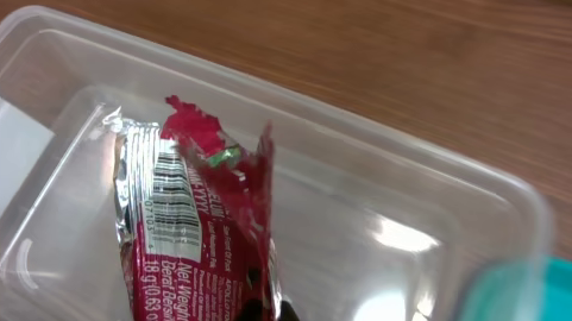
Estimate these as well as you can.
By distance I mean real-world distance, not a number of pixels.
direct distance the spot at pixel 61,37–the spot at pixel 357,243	0.239 metres
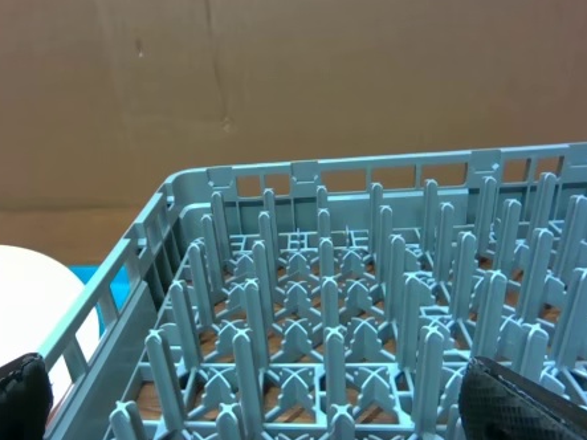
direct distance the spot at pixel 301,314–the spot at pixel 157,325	0.129 metres
